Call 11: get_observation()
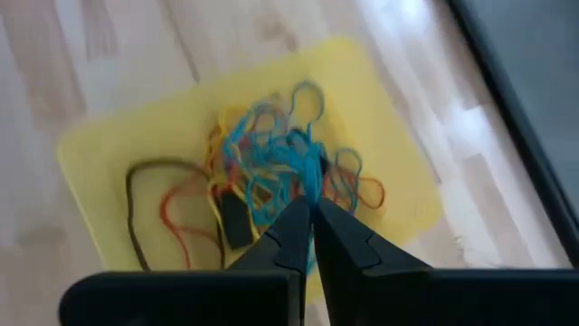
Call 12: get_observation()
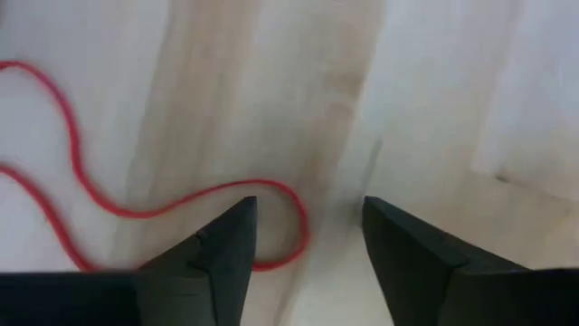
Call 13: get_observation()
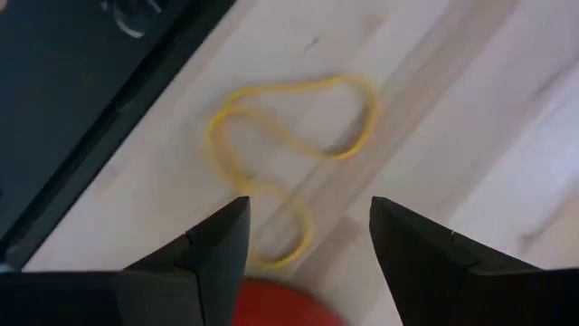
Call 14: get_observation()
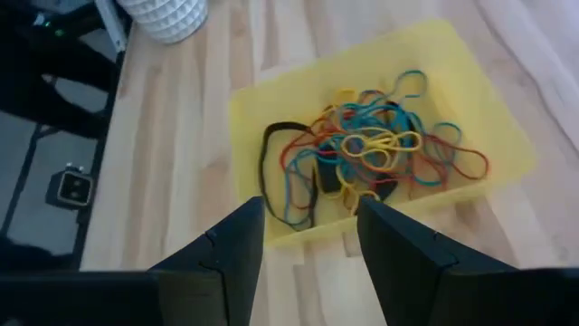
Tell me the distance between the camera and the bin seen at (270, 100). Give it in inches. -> 16.3 inches.
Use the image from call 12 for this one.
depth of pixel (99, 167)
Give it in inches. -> 3.8 inches.
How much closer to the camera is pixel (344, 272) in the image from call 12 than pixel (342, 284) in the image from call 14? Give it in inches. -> 7.5 inches.
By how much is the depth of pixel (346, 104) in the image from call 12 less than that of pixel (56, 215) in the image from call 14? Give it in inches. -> 13.9 inches.
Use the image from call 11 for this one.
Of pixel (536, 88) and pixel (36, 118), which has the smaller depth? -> Pixel (36, 118).
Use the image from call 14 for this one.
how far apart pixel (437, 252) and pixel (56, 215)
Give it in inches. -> 21.7 inches.
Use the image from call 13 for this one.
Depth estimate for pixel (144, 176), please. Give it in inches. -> 4.9 inches.
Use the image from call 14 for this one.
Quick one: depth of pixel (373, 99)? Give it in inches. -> 14.3 inches.
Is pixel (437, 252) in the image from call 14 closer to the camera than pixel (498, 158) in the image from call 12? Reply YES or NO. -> YES.
